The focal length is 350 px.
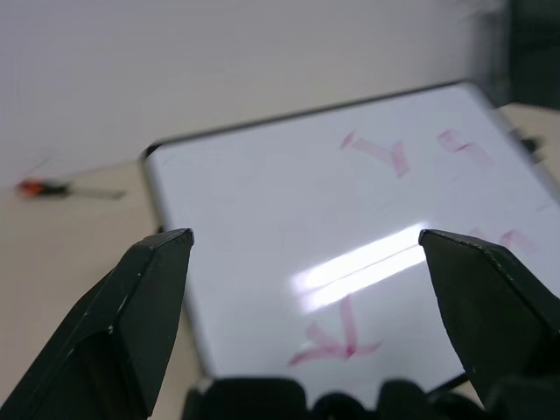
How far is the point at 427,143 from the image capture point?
0.283 metres

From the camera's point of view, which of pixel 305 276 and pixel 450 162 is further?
pixel 450 162

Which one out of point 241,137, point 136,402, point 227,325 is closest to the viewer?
point 136,402

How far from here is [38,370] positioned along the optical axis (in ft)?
0.180

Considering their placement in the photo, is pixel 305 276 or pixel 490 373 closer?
pixel 490 373

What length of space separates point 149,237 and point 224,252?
0.118 metres

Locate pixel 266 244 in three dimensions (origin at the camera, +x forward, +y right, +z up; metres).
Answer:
(0.214, -0.008, -0.020)

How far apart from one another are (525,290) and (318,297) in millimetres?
147

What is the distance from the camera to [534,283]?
0.067 metres

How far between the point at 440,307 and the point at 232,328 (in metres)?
0.124

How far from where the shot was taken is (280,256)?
8.38 inches

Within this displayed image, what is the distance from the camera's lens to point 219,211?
217 millimetres

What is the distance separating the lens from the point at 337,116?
0.274 metres

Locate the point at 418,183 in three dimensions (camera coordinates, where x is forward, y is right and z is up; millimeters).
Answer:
(263, 106, 23)

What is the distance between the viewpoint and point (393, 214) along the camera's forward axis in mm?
245

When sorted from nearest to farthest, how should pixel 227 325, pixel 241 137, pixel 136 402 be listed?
pixel 136 402 < pixel 227 325 < pixel 241 137

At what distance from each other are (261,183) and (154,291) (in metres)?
0.164

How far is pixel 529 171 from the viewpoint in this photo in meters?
0.294

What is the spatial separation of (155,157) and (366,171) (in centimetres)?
14.9

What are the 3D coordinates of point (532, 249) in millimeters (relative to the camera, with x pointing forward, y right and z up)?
(258, 192, -28)

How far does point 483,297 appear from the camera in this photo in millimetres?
75

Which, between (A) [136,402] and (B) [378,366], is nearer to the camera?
(A) [136,402]
